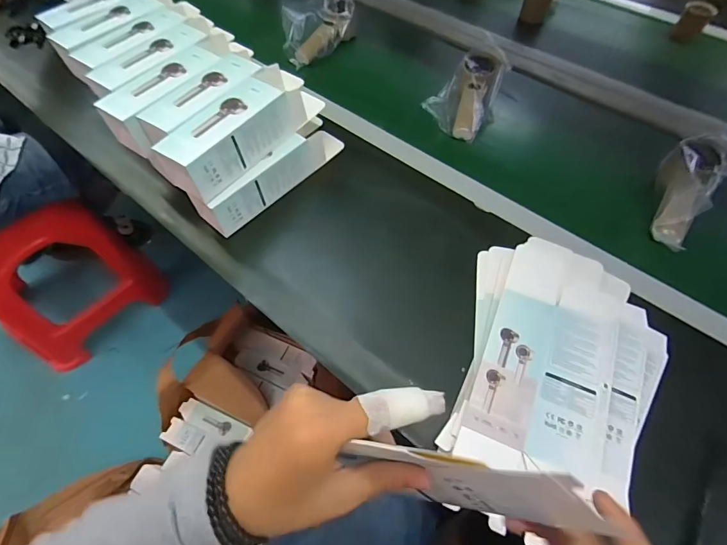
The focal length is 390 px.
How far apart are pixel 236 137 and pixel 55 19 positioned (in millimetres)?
409

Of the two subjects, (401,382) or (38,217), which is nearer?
(401,382)

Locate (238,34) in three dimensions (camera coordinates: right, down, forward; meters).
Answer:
(-0.354, -0.676, 1.111)

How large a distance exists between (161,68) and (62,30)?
0.20 m

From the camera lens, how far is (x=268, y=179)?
520 millimetres

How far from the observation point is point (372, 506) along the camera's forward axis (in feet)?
1.52

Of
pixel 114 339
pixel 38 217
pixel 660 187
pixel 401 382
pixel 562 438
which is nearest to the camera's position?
pixel 562 438

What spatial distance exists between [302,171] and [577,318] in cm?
40.2

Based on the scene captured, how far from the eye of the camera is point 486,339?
42.1 cm

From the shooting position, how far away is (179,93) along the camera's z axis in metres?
0.49

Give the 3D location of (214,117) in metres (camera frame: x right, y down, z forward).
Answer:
(-0.178, -0.186, 0.468)

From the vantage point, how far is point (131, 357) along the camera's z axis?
1.29m

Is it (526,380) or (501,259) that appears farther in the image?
(501,259)

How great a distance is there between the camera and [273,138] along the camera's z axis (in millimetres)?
515

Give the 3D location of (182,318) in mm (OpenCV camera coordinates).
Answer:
(-599, 153, 1310)

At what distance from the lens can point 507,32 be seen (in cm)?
88.5

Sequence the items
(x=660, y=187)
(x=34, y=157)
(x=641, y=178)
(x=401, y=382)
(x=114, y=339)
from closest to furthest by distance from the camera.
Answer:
(x=401, y=382) < (x=660, y=187) < (x=641, y=178) < (x=34, y=157) < (x=114, y=339)

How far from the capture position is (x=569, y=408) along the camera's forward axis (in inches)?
14.74

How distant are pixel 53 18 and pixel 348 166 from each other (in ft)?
1.64

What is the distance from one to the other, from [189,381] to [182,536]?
0.88m

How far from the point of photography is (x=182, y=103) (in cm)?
48.2

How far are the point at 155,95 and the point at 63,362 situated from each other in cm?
102.5

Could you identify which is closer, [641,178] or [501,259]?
[501,259]
